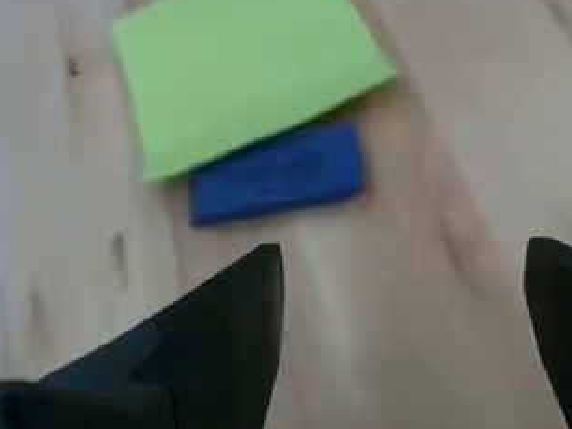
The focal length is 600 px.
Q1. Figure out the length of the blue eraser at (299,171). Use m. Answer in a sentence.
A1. Taking its longest dimension, the blue eraser at (299,171) measures about 0.048 m.

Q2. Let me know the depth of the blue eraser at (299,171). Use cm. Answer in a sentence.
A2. From the lens, the blue eraser at (299,171) is about 15.8 cm away.

